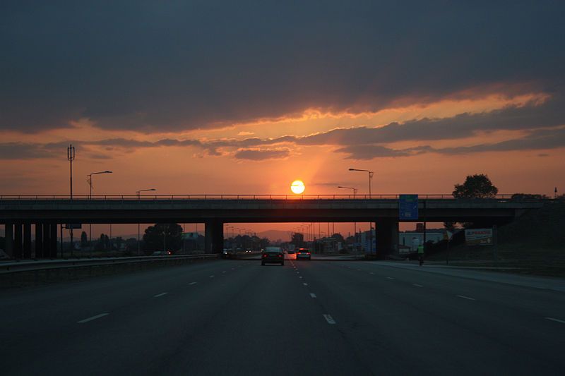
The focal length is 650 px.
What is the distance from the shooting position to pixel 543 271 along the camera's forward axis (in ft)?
137

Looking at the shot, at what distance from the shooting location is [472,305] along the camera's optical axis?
60.1 feet

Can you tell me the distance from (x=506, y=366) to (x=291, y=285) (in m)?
19.5

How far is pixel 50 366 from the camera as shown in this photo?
882 centimetres

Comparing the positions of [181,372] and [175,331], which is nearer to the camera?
[181,372]

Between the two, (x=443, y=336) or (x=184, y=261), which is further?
(x=184, y=261)

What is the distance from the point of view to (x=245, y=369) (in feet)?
28.6

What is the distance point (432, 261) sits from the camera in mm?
76562

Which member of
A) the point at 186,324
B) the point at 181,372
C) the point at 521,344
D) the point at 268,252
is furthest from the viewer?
the point at 268,252

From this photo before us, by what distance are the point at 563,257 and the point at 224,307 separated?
5530 cm

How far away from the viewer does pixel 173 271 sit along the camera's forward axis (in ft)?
147

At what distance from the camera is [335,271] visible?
44344 mm

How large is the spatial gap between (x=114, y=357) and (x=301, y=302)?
1001 cm

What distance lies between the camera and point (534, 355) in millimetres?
9789

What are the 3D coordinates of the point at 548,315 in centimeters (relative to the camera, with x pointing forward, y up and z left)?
(1568, -309, -642)

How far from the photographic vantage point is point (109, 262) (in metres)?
38.2

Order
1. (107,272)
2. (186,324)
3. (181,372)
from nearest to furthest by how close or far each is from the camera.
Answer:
(181,372) → (186,324) → (107,272)

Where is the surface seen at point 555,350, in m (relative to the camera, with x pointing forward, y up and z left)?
(10.32, -2.58, -4.34)

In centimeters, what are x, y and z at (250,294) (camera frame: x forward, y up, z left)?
(2259, -371, 112)

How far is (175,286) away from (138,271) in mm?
16981

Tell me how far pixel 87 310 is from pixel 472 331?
9.45 meters

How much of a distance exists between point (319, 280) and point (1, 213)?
58880 millimetres

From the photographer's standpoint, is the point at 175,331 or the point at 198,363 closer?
the point at 198,363
